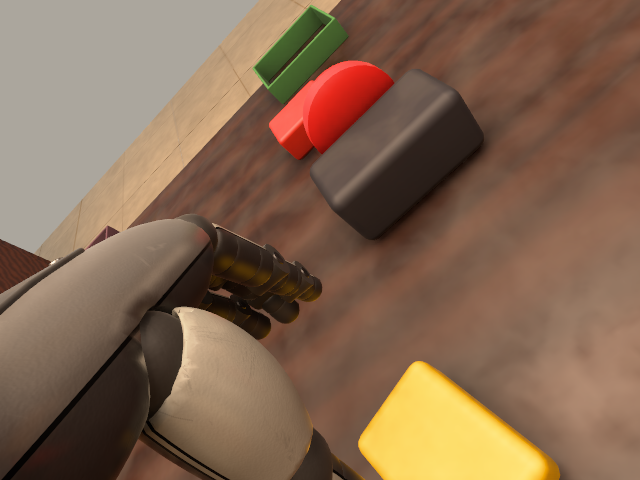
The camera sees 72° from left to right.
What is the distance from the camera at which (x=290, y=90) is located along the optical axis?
0.475 meters

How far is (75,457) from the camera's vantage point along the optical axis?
0.174ft

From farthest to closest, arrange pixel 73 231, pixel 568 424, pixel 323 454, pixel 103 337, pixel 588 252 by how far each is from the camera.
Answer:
pixel 73 231
pixel 588 252
pixel 568 424
pixel 323 454
pixel 103 337

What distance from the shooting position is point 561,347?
192mm

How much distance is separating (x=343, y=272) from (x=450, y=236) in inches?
3.05

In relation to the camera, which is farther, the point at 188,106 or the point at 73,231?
the point at 73,231

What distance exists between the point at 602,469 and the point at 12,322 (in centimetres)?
19.5

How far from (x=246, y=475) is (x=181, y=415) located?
18mm

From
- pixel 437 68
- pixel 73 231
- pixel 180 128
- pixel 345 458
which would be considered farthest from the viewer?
pixel 73 231

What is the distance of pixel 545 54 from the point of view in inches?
11.00

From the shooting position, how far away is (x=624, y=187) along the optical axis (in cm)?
20.8

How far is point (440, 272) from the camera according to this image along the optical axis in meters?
0.250

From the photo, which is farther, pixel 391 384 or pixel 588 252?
pixel 391 384

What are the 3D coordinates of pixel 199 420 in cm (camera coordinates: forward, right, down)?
(7.2, -2.0, 3.0)

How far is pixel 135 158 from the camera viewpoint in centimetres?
344.7

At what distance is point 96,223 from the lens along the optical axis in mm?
3265

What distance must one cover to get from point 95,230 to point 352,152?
11.043 ft

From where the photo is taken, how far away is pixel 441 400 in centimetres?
18.7

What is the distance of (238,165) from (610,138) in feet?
1.153

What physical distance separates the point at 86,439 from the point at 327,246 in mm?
270

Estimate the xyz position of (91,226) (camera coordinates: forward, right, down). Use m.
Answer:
(3.307, -1.731, -0.102)

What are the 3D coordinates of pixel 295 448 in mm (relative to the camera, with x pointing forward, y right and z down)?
(82, -5, 39)

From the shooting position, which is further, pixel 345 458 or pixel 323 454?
pixel 345 458
